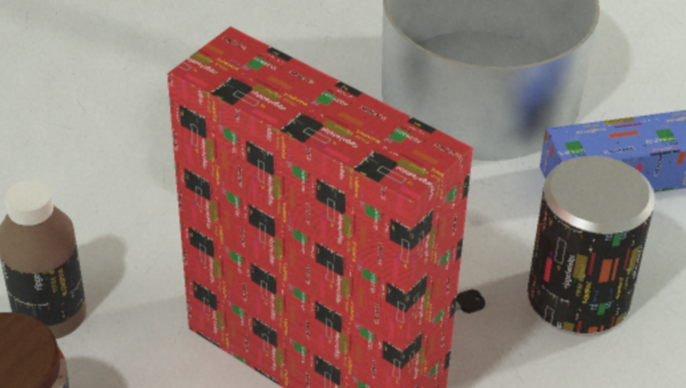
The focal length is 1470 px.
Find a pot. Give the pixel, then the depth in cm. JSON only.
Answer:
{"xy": [476, 25], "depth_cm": 127.8}

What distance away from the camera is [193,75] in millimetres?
872

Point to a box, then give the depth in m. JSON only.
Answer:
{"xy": [318, 234], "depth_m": 0.870}

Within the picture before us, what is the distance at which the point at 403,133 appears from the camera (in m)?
0.837

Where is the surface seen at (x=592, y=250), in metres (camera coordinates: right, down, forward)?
(0.165, 0.037, 0.976)

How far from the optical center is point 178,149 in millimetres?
912

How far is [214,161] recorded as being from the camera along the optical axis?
89.5cm

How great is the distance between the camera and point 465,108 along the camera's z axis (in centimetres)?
113.2

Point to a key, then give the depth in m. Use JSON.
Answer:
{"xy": [469, 302], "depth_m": 1.056}

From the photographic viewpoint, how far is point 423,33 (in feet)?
4.152

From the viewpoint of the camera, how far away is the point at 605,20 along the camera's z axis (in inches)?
51.26

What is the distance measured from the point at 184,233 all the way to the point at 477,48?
0.400 metres

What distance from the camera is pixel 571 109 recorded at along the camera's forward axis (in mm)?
1173

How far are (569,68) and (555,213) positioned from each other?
190mm

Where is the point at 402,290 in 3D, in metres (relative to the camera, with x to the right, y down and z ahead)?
(0.034, 0.056, 0.849)
